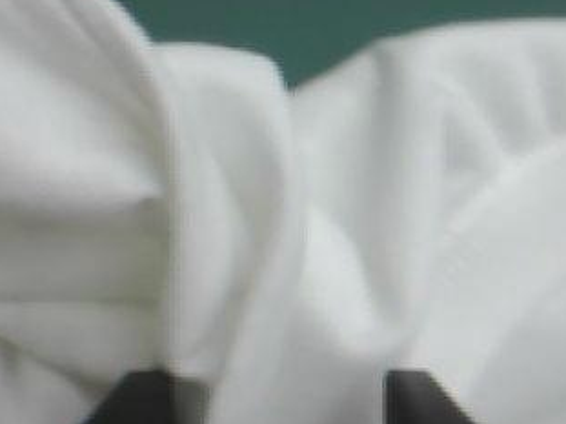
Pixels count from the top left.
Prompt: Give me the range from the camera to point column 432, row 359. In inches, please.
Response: 5.6 inches.

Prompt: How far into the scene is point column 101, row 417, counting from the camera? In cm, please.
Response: 10.1 centimeters.

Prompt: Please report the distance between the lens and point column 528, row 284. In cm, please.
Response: 15.0 centimeters.

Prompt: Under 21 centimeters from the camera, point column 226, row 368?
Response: Yes.

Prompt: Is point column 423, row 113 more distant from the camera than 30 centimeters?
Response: No.

